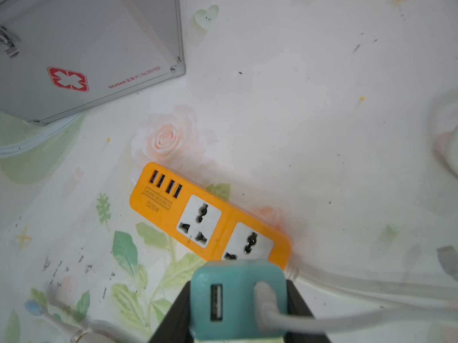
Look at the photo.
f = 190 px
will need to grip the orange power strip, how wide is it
About 4.9 centimeters

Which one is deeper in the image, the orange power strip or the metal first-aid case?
The metal first-aid case

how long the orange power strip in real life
About 15.8 centimeters

